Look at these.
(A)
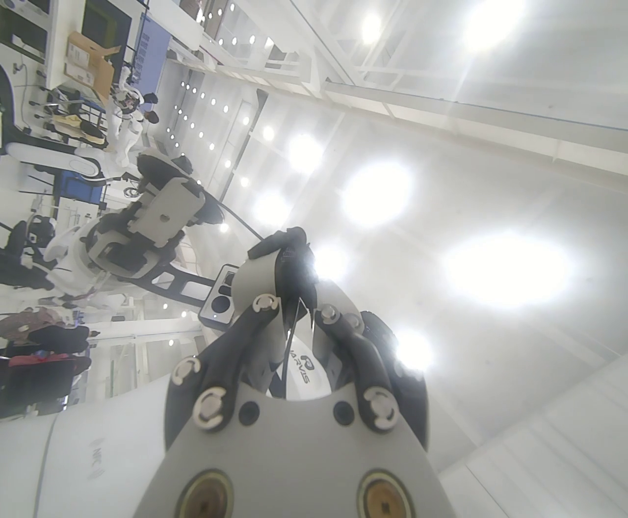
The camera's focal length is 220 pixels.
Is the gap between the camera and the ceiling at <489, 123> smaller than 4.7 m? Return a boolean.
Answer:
True
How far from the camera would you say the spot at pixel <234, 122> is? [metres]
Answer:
6.05 m.
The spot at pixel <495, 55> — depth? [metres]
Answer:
3.16 m.
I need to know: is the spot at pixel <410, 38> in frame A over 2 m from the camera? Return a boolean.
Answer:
True
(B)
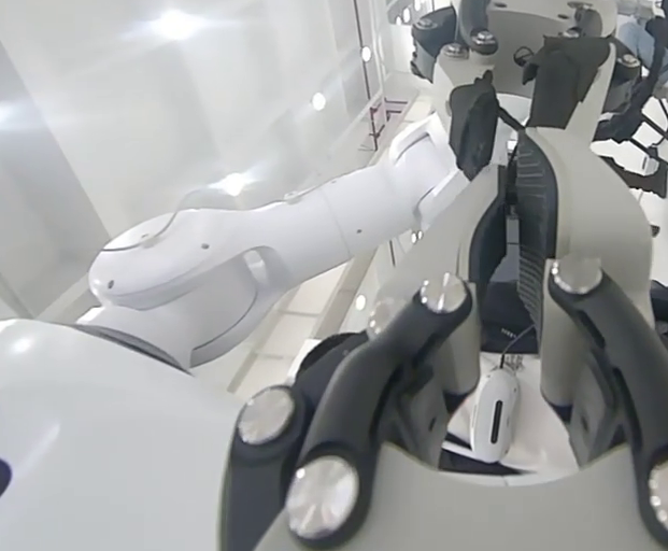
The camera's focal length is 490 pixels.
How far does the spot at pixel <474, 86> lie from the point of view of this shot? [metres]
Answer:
0.15 m.
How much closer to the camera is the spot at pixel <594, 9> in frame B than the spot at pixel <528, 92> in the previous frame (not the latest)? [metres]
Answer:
2.81 m.
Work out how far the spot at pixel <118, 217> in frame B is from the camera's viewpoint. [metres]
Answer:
4.78 m.
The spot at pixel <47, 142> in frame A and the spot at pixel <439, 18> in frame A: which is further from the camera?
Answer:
The spot at pixel <439, 18> in frame A.
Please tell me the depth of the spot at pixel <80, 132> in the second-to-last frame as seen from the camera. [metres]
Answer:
3.11 m.
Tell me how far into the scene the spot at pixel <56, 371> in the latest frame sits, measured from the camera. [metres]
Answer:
0.38 m.
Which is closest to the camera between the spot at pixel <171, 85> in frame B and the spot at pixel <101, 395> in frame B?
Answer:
The spot at pixel <101, 395> in frame B.
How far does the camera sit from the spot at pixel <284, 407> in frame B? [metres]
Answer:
0.08 m.
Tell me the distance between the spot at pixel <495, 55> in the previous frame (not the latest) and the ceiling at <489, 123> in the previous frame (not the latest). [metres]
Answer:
0.99 m.
